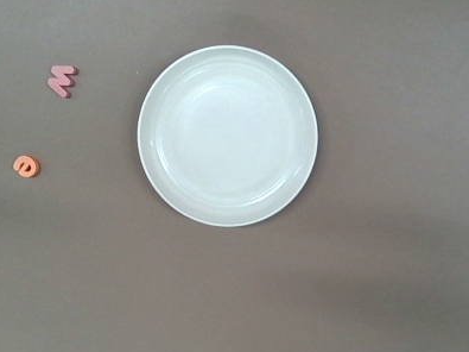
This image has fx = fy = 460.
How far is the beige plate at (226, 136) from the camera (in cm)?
50.8
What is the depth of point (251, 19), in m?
0.495
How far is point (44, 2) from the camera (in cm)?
49.6
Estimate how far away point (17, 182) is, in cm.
54.9
